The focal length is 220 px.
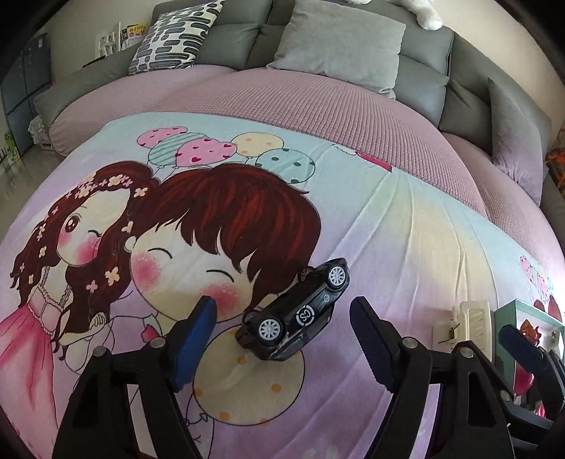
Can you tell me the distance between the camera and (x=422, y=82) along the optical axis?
0.494m

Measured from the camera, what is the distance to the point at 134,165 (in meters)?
0.176

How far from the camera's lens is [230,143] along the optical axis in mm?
215

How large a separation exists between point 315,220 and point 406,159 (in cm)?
23.4

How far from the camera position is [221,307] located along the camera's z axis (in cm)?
12.3

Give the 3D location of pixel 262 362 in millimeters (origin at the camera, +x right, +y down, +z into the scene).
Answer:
(-11, 67, 109)

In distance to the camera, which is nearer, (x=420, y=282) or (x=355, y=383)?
(x=355, y=383)

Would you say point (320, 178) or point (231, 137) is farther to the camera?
point (231, 137)

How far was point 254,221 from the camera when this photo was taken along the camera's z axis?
0.157 meters

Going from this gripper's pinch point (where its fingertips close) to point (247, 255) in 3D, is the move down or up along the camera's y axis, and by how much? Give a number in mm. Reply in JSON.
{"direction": "up", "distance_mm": 27}

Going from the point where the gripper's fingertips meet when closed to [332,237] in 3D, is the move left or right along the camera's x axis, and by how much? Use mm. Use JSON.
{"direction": "right", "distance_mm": 38}

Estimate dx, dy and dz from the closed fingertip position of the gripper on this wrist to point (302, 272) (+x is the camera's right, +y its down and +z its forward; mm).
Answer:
(14, -16, 9)

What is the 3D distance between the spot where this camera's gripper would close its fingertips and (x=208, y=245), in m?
0.061

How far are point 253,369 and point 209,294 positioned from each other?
5.2cm

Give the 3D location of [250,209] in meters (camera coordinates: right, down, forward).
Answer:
(-0.024, -0.025, 0.162)

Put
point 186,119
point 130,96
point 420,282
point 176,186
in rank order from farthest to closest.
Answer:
1. point 130,96
2. point 186,119
3. point 176,186
4. point 420,282

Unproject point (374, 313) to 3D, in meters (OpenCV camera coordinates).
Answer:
(0.045, 0.034, 0.094)

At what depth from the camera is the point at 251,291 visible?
0.130 meters

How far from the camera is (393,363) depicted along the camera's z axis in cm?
6.4

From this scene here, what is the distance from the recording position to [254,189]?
17.4 cm

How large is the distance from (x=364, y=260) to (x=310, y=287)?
6.5cm

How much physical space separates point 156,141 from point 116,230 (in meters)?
0.132

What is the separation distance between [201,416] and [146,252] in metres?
0.113

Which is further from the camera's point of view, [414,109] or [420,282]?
[414,109]

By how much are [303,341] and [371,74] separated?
0.706 meters

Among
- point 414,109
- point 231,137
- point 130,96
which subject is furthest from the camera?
point 414,109

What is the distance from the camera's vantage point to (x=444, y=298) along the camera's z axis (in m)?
0.140
